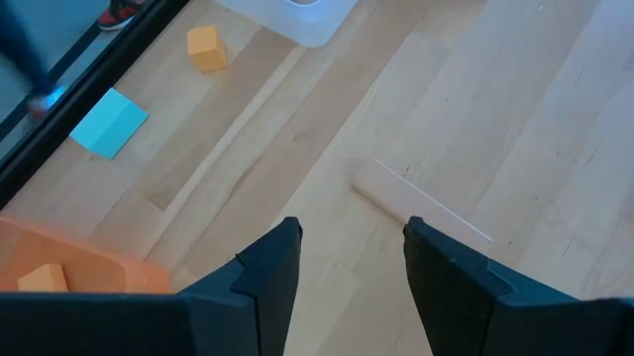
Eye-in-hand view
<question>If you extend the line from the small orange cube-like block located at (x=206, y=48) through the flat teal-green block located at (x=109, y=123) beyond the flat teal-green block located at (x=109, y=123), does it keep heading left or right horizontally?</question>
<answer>left</answer>
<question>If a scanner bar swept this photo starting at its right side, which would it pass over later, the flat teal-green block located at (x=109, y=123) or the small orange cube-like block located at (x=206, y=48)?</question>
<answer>the flat teal-green block</answer>
